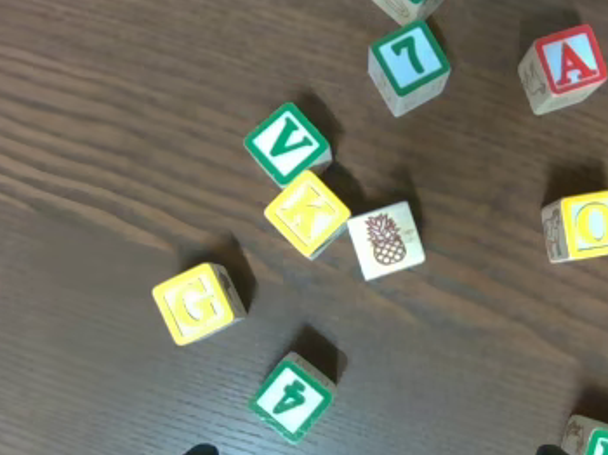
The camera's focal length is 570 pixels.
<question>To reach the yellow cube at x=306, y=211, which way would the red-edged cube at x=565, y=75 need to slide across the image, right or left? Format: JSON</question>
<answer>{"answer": "left"}</answer>
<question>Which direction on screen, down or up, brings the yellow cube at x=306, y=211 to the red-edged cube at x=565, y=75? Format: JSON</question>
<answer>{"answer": "up"}</answer>
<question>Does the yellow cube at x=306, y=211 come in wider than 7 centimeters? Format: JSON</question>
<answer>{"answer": false}</answer>
